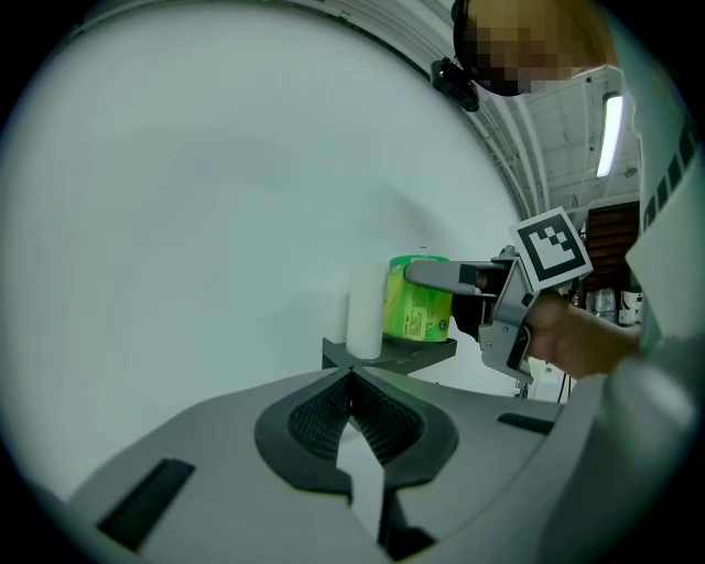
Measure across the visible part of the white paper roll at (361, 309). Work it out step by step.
Actual size ~ 3.4 cm
Edges: (349, 309), (382, 311)
Size in pixels = sqrt((382 - 349)**2 + (311 - 309)**2) = 33 px
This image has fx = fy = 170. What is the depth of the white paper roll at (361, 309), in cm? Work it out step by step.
Distance from the camera = focal length * actual size / size in pixels = 170 * 3.4 / 33 = 17.5 cm
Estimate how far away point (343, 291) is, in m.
0.223
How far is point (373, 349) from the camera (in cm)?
16.2
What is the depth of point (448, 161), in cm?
45.6
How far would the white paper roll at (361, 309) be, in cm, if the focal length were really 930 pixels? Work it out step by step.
Distance from the camera = focal length * actual size / size in pixels = 930 * 3.4 / 33 = 95.8 cm
